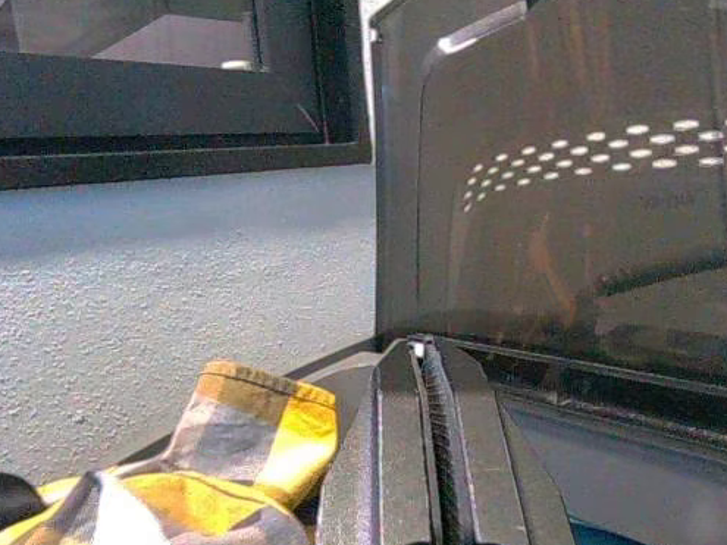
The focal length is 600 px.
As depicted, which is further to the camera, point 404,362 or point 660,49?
point 660,49

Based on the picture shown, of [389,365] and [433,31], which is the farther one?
[433,31]

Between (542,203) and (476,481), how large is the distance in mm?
339

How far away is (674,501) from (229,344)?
406mm

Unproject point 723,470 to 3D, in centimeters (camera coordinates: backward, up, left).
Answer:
(-30.0, -10.1, -18.4)

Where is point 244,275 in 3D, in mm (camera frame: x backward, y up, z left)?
(-595, -3, 120)

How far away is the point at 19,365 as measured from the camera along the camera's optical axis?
0.460 m

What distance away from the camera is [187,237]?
21.82 inches

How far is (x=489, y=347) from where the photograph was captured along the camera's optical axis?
0.412 meters

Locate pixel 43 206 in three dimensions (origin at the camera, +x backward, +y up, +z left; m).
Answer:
(-0.471, 0.053, 0.257)

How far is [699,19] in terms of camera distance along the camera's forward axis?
30.3 centimetres

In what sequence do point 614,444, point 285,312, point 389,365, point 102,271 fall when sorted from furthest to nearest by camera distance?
point 285,312, point 102,271, point 614,444, point 389,365

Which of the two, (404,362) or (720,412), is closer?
(404,362)

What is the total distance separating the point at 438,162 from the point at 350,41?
0.938 feet

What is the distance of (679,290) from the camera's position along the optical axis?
1.094 feet

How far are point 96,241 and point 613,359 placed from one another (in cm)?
41.1

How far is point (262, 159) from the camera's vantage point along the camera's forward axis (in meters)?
0.598

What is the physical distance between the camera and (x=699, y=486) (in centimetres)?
30.7

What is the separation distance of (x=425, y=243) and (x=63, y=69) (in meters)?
0.337

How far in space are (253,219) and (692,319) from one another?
40.9 centimetres

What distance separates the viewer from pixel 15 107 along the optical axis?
468 mm

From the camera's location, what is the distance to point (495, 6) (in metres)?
0.384

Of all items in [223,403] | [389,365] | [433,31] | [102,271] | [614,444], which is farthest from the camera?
[102,271]
